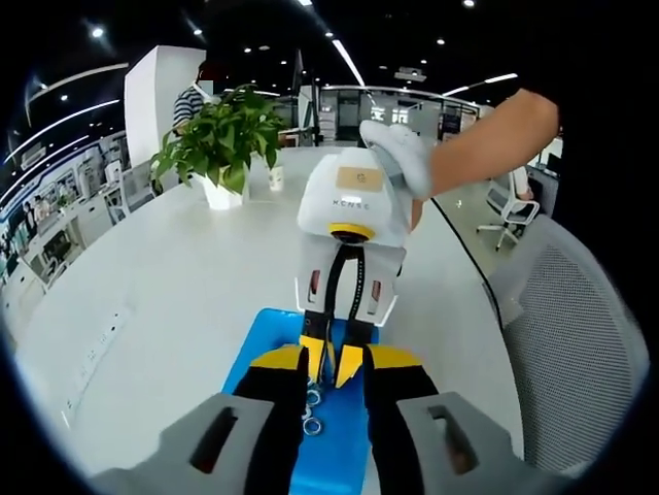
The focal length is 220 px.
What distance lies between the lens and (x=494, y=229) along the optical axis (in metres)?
1.798

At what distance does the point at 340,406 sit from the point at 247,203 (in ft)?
1.876

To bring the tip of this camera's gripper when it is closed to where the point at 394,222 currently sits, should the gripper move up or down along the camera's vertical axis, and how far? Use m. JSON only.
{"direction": "up", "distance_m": 0.073}

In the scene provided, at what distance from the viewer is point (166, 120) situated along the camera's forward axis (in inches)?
70.98

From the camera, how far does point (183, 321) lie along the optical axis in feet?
0.806

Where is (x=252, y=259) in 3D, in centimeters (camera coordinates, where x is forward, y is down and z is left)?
(37.1, 2.0, 14.3)

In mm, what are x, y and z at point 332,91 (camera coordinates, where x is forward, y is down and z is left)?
(4825, -4287, 16)

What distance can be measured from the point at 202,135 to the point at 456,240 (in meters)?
0.634

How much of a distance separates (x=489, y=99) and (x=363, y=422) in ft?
23.136

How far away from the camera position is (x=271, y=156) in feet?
1.785

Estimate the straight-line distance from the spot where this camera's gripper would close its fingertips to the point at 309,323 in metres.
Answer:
0.056

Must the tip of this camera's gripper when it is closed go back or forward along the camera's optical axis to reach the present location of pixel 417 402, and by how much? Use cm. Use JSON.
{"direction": "back", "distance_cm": 6.1}

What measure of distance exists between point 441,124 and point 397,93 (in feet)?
4.668

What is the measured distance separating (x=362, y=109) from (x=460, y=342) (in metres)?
6.177

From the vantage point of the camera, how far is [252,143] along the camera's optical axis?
1.572 feet

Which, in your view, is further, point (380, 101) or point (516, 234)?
point (380, 101)

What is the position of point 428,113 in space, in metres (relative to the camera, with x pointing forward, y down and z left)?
(4.593, -3.589, -2.577)

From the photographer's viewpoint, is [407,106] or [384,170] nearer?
[384,170]

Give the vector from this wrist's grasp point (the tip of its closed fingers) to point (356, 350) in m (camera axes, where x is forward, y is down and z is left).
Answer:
(0.043, 0.022, -0.016)

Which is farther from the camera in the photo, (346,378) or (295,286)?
(295,286)

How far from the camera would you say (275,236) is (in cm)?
43.4

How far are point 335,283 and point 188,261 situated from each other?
1.125 feet

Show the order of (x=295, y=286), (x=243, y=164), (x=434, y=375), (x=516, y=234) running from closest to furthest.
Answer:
(x=434, y=375) → (x=295, y=286) → (x=243, y=164) → (x=516, y=234)

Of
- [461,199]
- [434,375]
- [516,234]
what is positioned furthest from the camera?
[461,199]

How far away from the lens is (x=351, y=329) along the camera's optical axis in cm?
16.2

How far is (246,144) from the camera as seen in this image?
467mm

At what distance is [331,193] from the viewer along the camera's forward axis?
0.362 ft
